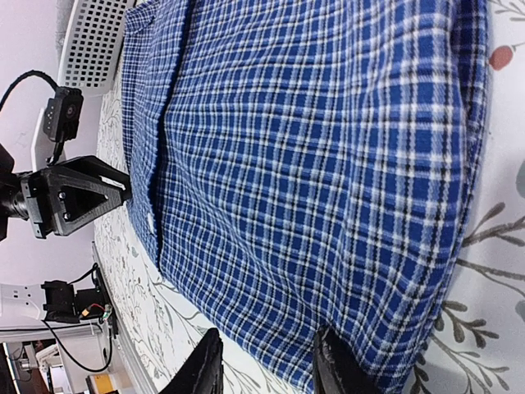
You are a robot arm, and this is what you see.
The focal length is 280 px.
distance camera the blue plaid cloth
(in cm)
8.7 cm.
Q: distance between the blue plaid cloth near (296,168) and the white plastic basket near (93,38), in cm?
46.8 cm.
